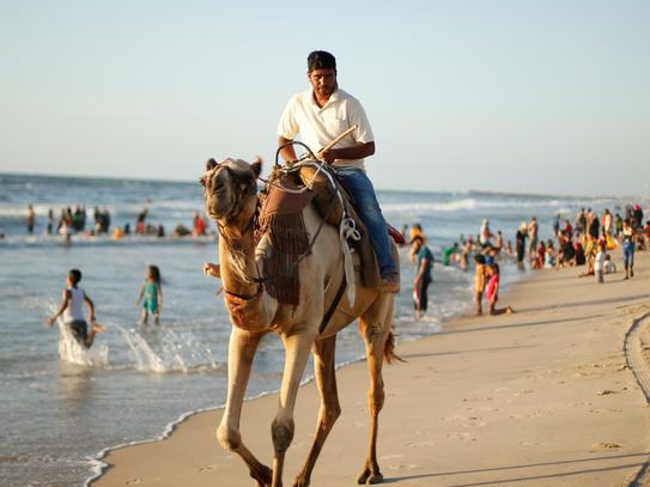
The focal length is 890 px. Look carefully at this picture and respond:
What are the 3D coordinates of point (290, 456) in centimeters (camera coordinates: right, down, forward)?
(-35, 214, 890)

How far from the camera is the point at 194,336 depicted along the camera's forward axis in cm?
1888

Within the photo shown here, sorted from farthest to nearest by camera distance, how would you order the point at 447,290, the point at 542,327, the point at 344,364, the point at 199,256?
the point at 199,256
the point at 447,290
the point at 542,327
the point at 344,364

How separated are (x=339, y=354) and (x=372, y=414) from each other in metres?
8.75

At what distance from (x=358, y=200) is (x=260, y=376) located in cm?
761

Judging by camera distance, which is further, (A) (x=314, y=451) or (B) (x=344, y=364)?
(B) (x=344, y=364)

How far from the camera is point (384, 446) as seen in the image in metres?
8.85

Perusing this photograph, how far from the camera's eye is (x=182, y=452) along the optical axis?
9.30 m

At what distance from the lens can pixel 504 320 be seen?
69.7 feet

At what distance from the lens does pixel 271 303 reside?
5.98 meters

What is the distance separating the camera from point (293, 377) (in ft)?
20.3

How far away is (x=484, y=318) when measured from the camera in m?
22.2

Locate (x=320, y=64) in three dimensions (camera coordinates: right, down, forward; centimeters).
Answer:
(-4, -144, 712)

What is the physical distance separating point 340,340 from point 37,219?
5636 centimetres

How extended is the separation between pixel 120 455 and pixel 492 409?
4.17 metres

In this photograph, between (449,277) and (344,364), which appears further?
(449,277)

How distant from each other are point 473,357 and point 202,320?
27.5 ft

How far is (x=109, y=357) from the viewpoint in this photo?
52.7 ft

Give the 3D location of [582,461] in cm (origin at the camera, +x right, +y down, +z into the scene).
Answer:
(215, 182, 742)

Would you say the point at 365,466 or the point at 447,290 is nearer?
the point at 365,466

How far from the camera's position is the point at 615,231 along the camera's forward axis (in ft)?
166

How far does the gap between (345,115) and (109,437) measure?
515 cm

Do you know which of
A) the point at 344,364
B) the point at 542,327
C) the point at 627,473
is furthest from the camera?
the point at 542,327
